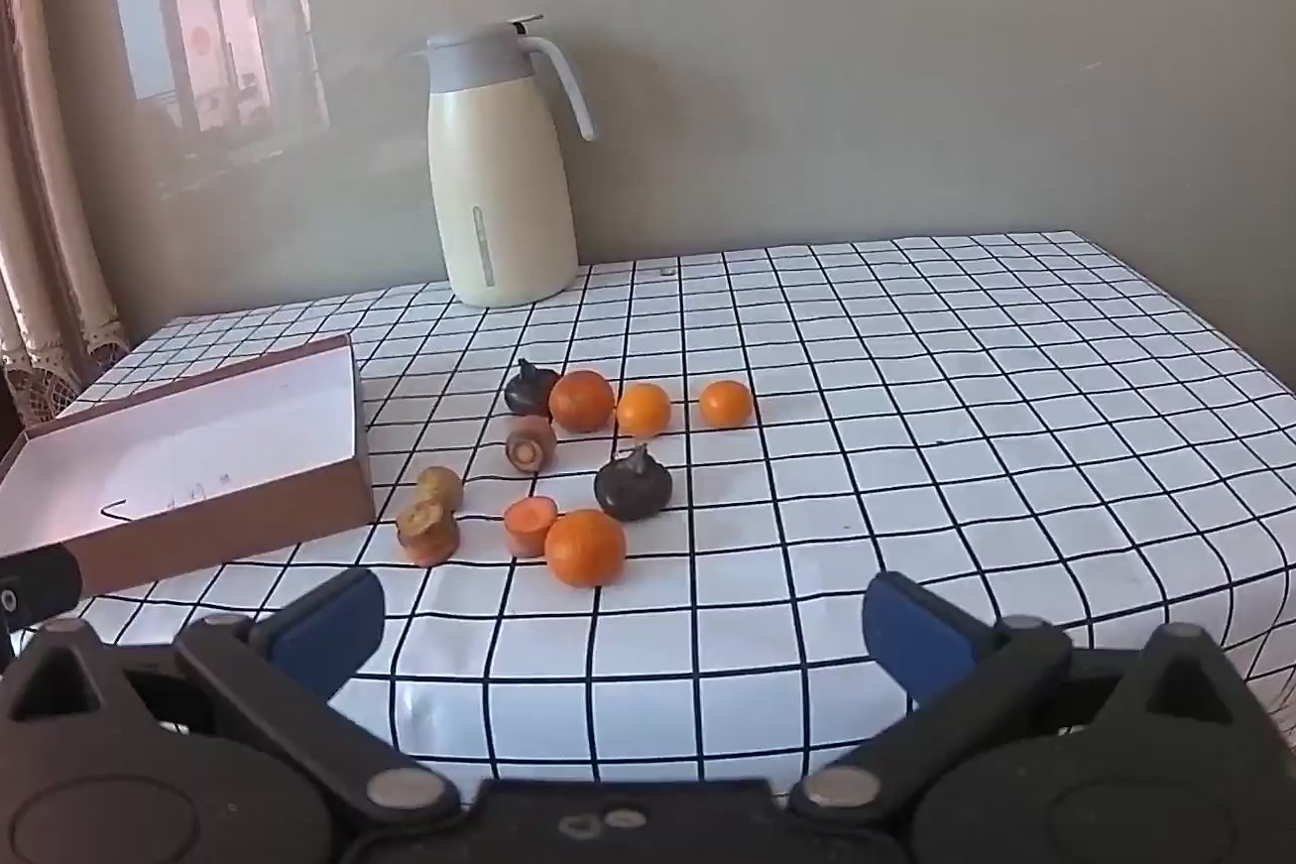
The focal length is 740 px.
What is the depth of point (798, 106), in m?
0.722
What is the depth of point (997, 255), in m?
0.705
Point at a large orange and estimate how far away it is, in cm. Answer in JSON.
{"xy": [586, 545], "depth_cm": 35.1}
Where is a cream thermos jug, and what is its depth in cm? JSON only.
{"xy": [498, 183], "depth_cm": 65.5}
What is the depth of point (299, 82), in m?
0.724
